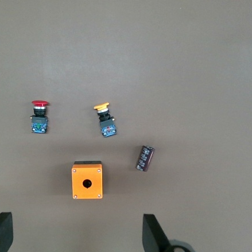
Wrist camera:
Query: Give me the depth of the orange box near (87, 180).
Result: 55 centimeters
